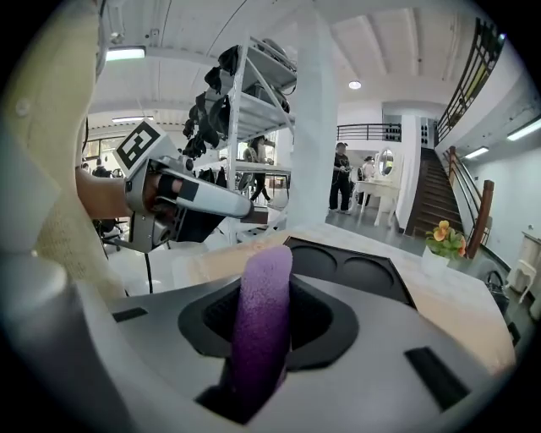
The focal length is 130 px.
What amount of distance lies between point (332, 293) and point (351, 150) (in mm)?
6120

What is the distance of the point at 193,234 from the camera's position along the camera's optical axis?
17.6 centimetres

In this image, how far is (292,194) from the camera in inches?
35.95

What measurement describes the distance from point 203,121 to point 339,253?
97.1 cm

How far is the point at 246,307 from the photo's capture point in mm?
70

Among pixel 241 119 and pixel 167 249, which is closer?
pixel 241 119

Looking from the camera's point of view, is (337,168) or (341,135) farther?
(341,135)

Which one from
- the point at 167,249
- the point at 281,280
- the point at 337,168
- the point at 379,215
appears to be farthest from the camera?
the point at 337,168

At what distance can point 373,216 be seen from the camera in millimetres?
2460

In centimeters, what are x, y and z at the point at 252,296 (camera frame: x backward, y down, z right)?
(-7.3, 5.4, -1.2)

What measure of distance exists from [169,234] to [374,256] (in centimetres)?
32.8

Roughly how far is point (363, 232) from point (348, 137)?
188.61 inches

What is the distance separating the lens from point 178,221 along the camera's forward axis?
16.6 cm

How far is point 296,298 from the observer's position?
7.8 centimetres

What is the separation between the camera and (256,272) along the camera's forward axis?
84mm

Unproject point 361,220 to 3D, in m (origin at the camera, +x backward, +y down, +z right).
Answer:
(-2.268, 0.160, 1.823)

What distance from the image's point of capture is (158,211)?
13.2cm

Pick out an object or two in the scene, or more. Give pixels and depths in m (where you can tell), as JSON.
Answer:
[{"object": "cloth", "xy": [262, 326]}, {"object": "box", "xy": [359, 272], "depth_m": 0.155}]
